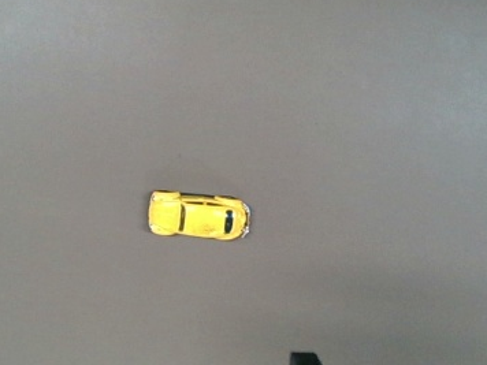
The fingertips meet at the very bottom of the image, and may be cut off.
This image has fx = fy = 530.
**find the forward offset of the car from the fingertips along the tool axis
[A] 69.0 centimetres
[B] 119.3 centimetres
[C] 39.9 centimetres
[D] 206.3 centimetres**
[C] 39.9 centimetres

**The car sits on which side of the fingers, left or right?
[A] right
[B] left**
[A] right

